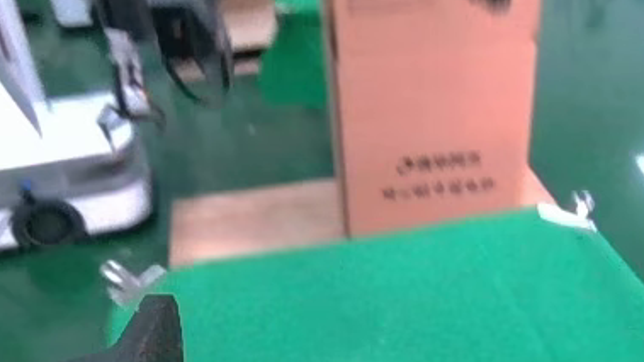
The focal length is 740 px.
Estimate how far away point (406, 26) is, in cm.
137.0
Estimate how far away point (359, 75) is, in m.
1.43
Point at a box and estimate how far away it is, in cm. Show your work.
Location: (427, 50)
Edges: (328, 96), (532, 96)
Apparent span = 532 - 328 = 204 px
True span: about 40.4 cm
Distance from the camera = focal length * true span / apparent span = 740 * 40.4 / 204 = 146.5 cm
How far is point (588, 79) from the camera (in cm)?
254.7
